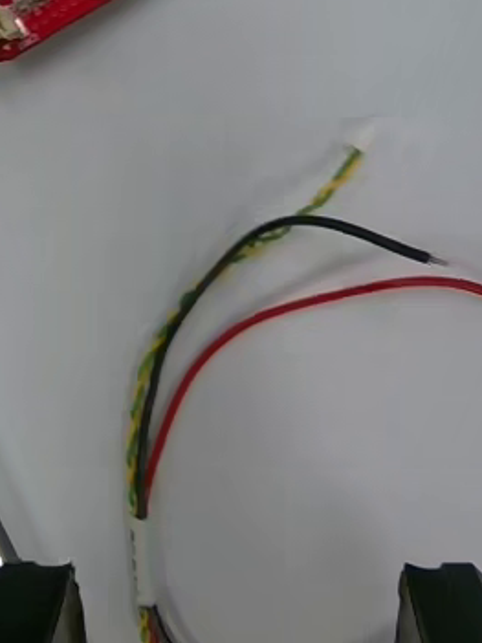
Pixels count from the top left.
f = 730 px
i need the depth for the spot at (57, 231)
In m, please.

About 0.147 metres

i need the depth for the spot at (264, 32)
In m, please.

About 0.131 metres

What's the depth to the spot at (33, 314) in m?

About 0.154 metres

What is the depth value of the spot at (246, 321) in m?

About 0.152 metres

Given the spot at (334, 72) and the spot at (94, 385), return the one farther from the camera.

The spot at (94, 385)

